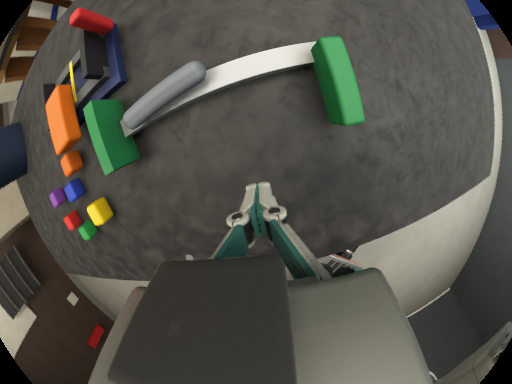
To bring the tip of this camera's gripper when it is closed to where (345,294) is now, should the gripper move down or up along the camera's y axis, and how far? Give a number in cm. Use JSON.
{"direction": "down", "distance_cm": 2.1}

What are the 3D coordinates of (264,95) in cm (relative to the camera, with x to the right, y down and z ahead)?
(1.3, -14.3, 23.6)

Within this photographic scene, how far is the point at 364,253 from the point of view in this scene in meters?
1.47

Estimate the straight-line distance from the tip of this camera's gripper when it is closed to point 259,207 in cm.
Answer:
3.8

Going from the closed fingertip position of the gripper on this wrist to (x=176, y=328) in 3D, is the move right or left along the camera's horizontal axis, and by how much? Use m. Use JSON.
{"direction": "left", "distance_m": 0.017}

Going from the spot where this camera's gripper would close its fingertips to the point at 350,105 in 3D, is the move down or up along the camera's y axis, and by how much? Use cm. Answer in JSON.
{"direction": "up", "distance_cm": 11.3}

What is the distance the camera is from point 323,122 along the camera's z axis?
248 mm

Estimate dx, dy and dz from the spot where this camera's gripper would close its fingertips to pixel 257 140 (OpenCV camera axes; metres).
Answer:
(-0.001, -0.087, 0.093)

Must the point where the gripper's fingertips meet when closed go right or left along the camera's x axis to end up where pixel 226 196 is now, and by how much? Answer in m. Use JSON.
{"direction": "left", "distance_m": 0.055}

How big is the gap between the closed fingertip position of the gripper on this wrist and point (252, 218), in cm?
4.3

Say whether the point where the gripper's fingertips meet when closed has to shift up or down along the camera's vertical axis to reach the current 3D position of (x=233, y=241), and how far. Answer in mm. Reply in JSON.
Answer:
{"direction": "down", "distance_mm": 23}

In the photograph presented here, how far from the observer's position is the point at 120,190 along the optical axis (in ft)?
1.02

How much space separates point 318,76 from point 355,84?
6.1 cm

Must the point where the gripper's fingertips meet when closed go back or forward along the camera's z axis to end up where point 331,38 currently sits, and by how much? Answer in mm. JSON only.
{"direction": "back", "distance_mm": 30}

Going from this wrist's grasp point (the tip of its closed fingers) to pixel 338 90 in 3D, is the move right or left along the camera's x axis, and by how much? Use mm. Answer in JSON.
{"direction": "right", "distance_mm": 95}

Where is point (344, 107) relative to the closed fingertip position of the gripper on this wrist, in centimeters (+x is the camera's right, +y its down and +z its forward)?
(10.3, -11.0, 0.7)

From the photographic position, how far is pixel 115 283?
200.4 cm

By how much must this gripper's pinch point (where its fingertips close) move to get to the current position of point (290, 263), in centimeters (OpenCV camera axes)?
(1.5, 3.1, -8.2)

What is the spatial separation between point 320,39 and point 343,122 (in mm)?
110

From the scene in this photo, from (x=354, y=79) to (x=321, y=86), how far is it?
56 mm
